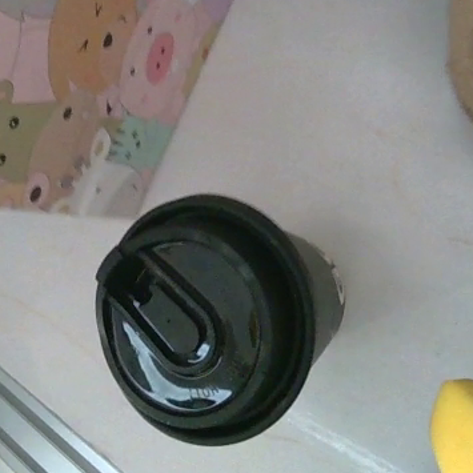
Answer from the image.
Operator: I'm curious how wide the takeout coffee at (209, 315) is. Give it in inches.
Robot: Best guess: 3.2 in.
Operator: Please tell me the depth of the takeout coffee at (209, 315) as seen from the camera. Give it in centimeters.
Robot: Looks like 17.5 cm.
